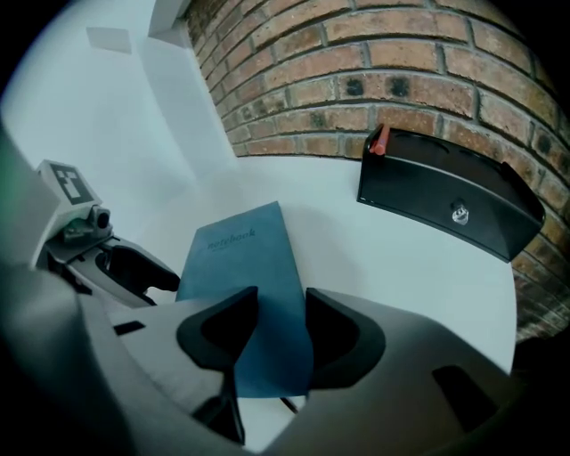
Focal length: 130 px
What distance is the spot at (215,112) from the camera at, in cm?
It's 41.2 centimetres away.

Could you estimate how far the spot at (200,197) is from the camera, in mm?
About 334 millimetres from the camera.

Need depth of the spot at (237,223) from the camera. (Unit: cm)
Estimated at 16.7 centimetres.

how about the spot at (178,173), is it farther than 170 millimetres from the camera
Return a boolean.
True

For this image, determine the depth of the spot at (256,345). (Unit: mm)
Approximately 87 millimetres.

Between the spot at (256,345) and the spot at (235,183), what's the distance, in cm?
Roughly 33.2 centimetres.

